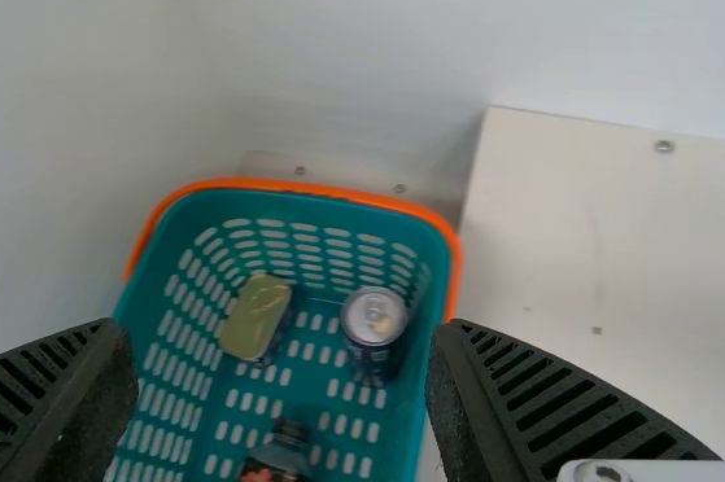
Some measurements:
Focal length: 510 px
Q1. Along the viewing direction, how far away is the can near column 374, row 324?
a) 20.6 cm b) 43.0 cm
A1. b)

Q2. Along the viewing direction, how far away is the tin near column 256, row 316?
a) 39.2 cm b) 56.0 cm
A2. b)

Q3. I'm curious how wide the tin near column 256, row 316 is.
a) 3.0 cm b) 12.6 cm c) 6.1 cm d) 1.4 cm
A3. c)

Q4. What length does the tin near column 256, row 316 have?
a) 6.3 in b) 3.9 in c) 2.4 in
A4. b)

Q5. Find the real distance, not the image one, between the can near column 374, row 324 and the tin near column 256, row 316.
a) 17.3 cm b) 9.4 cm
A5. a)

